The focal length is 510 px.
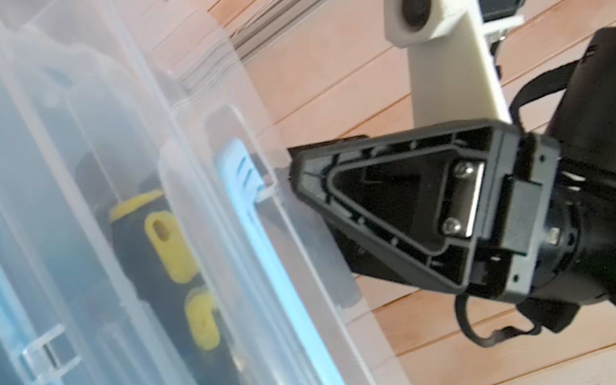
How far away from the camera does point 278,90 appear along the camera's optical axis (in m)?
0.87

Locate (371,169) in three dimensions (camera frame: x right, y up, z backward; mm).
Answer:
(27, 9, -273)

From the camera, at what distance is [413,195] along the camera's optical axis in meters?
0.25

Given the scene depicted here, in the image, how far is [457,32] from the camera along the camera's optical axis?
10.53 inches

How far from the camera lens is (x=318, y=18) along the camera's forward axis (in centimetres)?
87.5

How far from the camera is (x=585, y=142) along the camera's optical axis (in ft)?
0.97

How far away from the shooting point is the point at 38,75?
0.12 metres

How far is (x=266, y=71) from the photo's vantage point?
88.1 cm

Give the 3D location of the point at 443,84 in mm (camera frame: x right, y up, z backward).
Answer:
(58, 45, -276)

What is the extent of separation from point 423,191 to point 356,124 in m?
0.61

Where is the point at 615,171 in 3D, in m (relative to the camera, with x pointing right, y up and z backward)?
(0.136, 0.006, -0.291)

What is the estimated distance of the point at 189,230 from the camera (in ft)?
0.38

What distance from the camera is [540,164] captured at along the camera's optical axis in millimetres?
242

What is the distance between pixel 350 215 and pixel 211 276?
0.11 m
